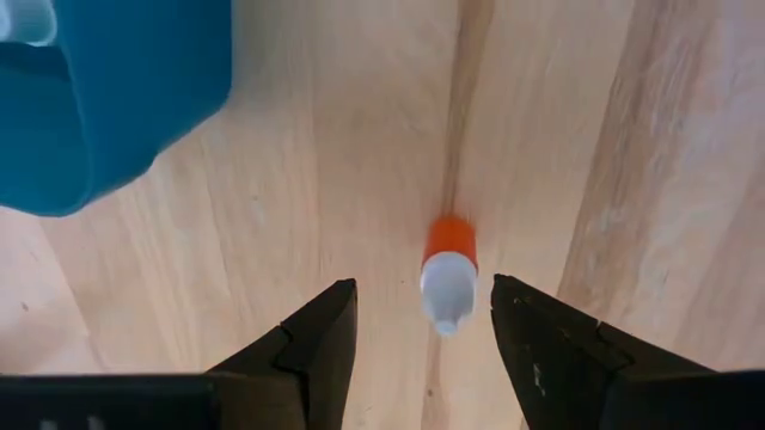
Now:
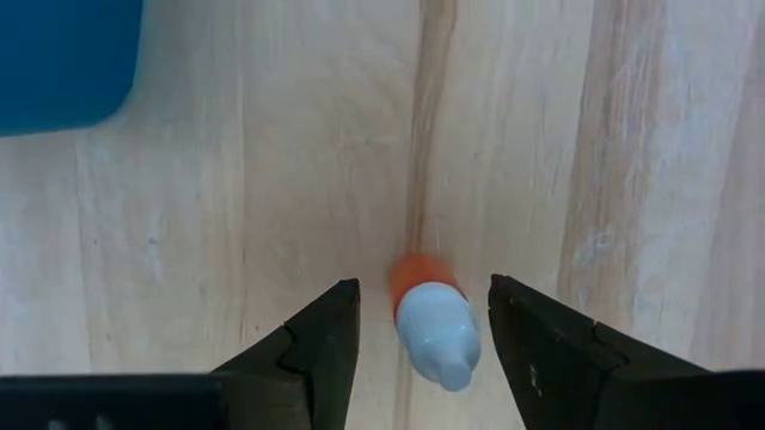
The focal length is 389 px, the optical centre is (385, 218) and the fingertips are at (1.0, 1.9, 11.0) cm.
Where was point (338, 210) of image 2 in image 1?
[388, 179]
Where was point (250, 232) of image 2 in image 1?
[322, 193]
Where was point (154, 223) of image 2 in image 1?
[255, 184]
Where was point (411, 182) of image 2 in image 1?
[447, 160]
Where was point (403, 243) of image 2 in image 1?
[439, 206]
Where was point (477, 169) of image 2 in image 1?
[506, 149]
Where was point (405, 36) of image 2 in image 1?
[444, 35]
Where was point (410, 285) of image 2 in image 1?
[434, 251]
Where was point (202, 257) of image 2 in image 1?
[289, 209]
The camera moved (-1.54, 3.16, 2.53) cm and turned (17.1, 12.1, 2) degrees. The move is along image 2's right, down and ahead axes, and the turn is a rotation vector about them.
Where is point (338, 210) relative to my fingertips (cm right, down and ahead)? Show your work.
Match in image 1: (388, 179)
Lens distortion: small
With the camera's turn undone = (388, 179) rotated by (-17.1, -12.1, -2) degrees = (304, 299)
Disparity in y = 299 − 210 = 89 px
Pixels from centre = 299 − 218 = 81 px
Depth = (focal length × move down − pixels from centre × move ahead) ÷ disparity = (389 × 3.16 − 81 × 2.53) ÷ 89 = (1229.24 − 204.93) ÷ 89 = 1024.31 ÷ 89 = 11.5 cm
Right of the camera = (x − centre x) × depth ÷ focal length = (338 − 385) × 11.5 ÷ 389 = -1.4 cm
Down from the camera = (y − centre y) × depth ÷ focal length = (210 − 218) × 11.5 ÷ 389 = -0.2 cm
From the fingertips = (right, down, depth) − fingertips = (-1.4, -0.2, 11.5) − (1.0, 1.9, 11.0) = (-2.4, -2.1, 0.5) cm
Between the fingers? no
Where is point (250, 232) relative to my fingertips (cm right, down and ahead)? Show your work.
Match in image 1: (322, 193)
Lens distortion: small
With the camera's turn undone = (322, 193) rotated by (-17.1, -12.1, -2) degrees = (231, 317)
Disparity in y = 317 − 232 = 85 px
Pixels from centre = 317 − 218 = 99 px
Depth = (focal length × move down − pixels from centre × move ahead) ÷ disparity = (389 × 3.16 − 99 × 2.53) ÷ 85 = (1229.24 − 250.47) ÷ 85 = 978.77 ÷ 85 = 11.5 cm
Right of the camera = (x − centre x) × depth ÷ focal length = (250 − 385) × 11.5 ÷ 389 = -4.0 cm
Down from the camera = (y − centre y) × depth ÷ focal length = (232 − 218) × 11.5 ÷ 389 = 0.4 cm
From the fingertips = (right, down, depth) − fingertips = (-4.0, 0.4, 11.5) − (1.0, 1.9, 11.0) = (-5.0, -1.5, 0.5) cm
Between the fingers? no
